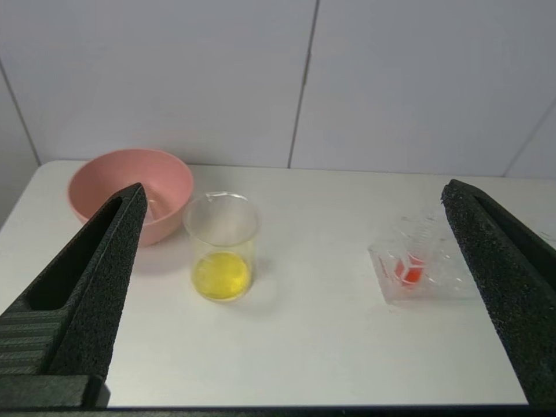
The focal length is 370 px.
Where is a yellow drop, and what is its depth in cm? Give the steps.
Location: (220, 277)
Opposite edges: (192, 275), (249, 275)
Span in pixels = 249 - 192 = 57 px
True span ~ 6.8 cm
Depth = focal length * true span / span in pixels = 370 * 6.8 / 57 = 44.1 cm
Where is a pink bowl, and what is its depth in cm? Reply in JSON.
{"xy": [125, 167], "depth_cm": 51.4}
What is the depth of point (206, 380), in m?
0.382
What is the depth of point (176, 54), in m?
0.488
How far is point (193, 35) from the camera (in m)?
0.471
